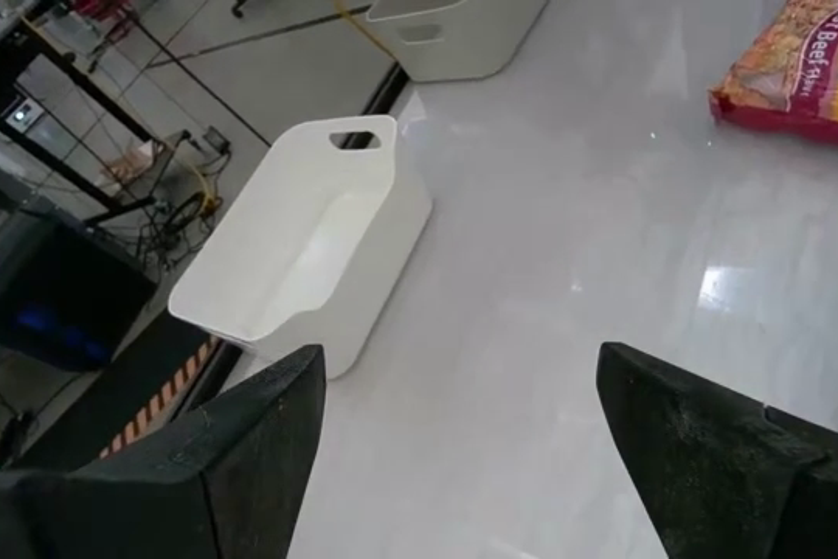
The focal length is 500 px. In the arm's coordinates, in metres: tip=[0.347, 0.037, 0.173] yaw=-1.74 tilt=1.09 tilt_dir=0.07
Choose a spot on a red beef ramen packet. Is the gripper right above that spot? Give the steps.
Red beef ramen packet: pixel (827, 78)
Spot straight below the gripper: (600, 544)
Offset right in the picture ≈ 0.180 m
Offset up in the picture ≈ 0.208 m
Picture right, in the arm's axes = (cos(yaw), sin(yaw)) = (cos(-1.74), sin(-1.74)) = (-0.168, -0.986)
Picture up, in the arm's axes = (-sin(yaw), cos(yaw)) = (0.986, -0.168)
Move = offset right * picture right + offset up * picture up = 0.180 * (-0.168, -0.986) + 0.208 * (0.986, -0.168) = (0.175, -0.212) m
Goal = tip + move = (0.347, 0.037) + (0.175, -0.212) = (0.522, -0.175) m
Distance to move = sqrt(0.175^2 + (-0.212)^2) = 0.275 m
Lined up (within 0.02 m)? 0.275 >= 0.02, so no
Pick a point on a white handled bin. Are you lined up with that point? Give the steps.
White handled bin: pixel (306, 247)
Spot straight below the gripper: (600, 544)
Offset right in the picture ≈ -0.201 m
Offset up in the picture ≈ 0.264 m
Picture right, in the arm's axes = (cos(yaw), sin(yaw)) = (cos(-1.74), sin(-1.74)) = (-0.168, -0.986)
Picture up, in the arm's axes = (-sin(yaw), cos(yaw)) = (0.986, -0.168)
Move = offset right * picture right + offset up * picture up = -0.201 * (-0.168, -0.986) + 0.264 * (0.986, -0.168) = (0.294, 0.154) m
Goal = tip + move = (0.347, 0.037) + (0.294, 0.154) = (0.641, 0.191) m
Distance to move = sqrt(0.294^2 + 0.154^2) = 0.332 m
Lined up (within 0.02 m)? 0.332 >= 0.02, so no
